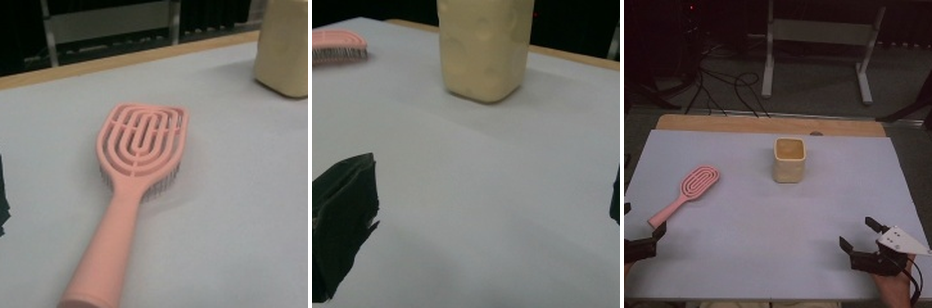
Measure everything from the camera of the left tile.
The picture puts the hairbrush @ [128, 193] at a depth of twenty-three centimetres.
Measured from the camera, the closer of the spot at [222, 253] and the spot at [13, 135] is the spot at [222, 253].
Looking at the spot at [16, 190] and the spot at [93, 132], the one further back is the spot at [93, 132].
